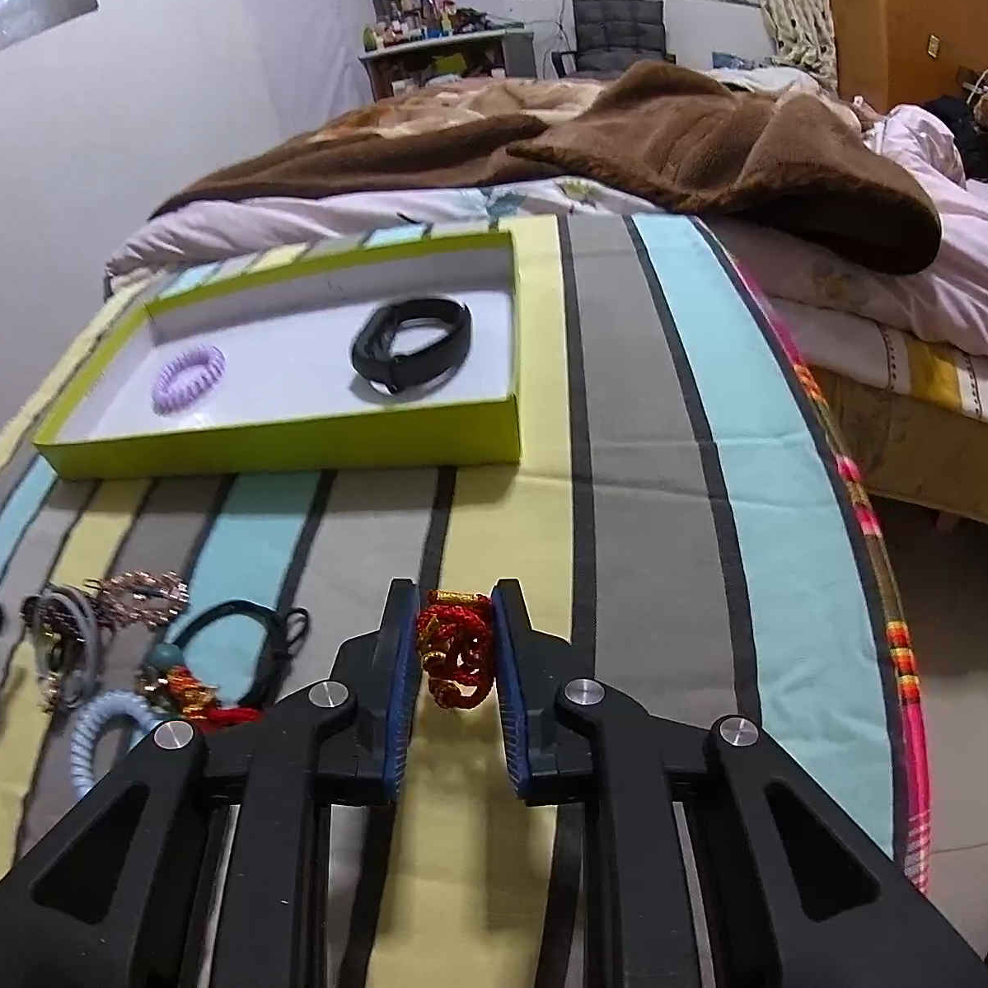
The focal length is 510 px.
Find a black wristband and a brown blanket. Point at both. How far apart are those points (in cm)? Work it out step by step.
Black wristband: at (377, 364), depth: about 22.5 cm
Brown blanket: at (670, 138), depth: about 47.0 cm
Difference across the image: about 46.1 cm
Depth difference = 47.0 - 22.5 = 24.5 cm
Straight-line distance = sqrt(difference across the image^2 + depth difference^2) = sqrt(46.1^2 + 24.5^2) = 52.2 cm
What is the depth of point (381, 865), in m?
0.108
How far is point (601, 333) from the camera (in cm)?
24.4
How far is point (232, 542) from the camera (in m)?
0.197
